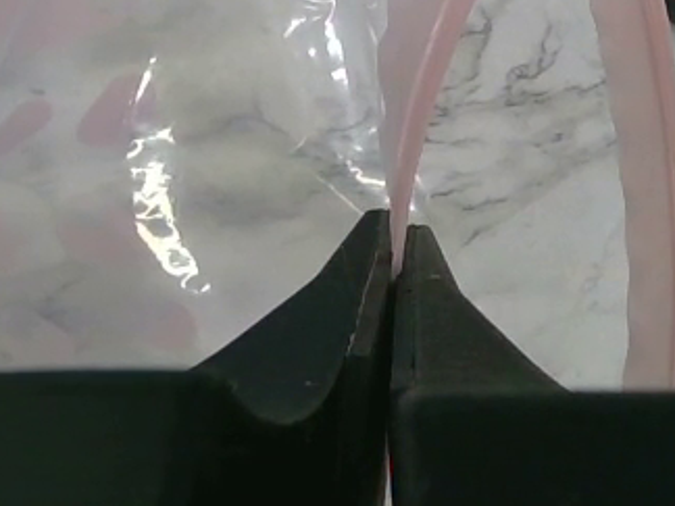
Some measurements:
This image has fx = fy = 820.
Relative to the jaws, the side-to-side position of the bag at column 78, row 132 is 12.7 cm to the left.
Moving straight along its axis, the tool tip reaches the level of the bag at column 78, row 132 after 12.0 cm.
